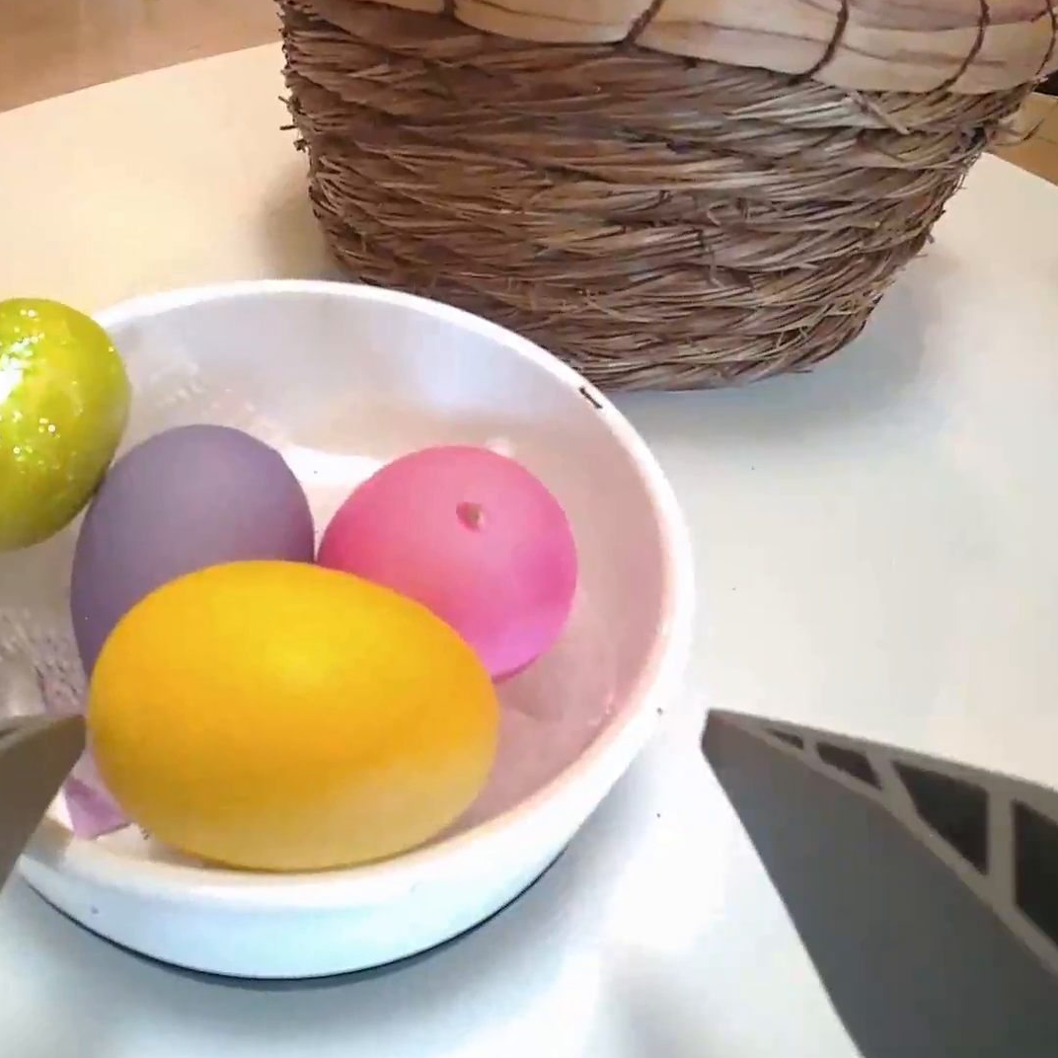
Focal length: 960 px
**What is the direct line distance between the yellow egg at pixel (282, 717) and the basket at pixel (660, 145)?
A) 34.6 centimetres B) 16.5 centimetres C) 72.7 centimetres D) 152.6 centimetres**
B

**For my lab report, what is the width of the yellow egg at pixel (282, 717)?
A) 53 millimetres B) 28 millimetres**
A

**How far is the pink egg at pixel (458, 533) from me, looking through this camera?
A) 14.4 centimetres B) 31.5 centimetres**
A

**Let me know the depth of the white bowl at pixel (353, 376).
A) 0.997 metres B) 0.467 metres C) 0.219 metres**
C

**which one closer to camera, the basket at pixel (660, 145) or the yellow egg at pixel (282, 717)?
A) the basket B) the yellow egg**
B

